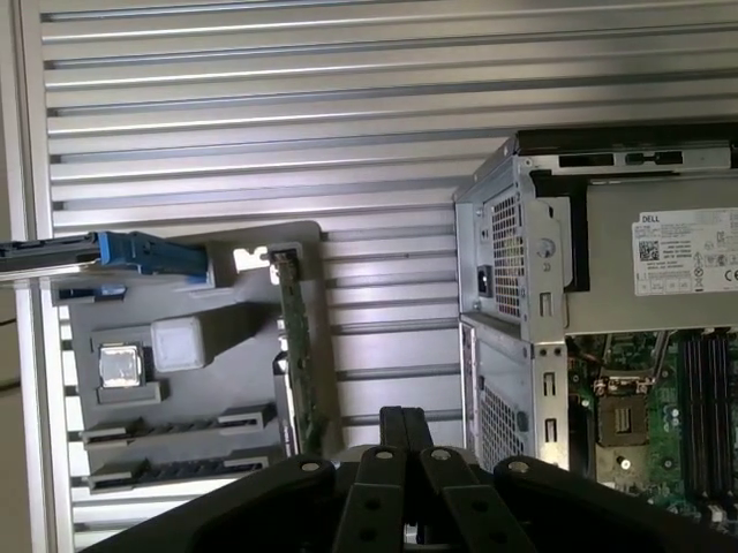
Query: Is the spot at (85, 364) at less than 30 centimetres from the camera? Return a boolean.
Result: false
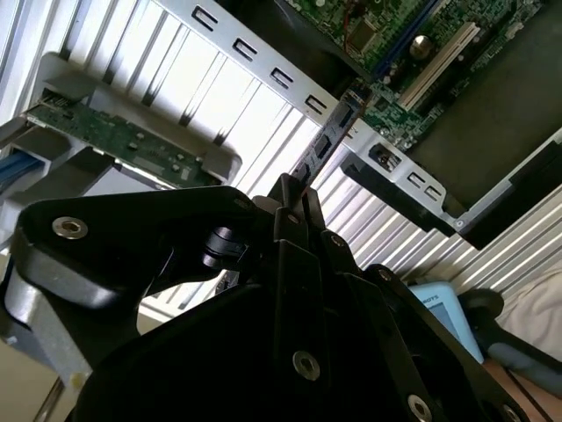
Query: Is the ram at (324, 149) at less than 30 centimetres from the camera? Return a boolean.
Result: true
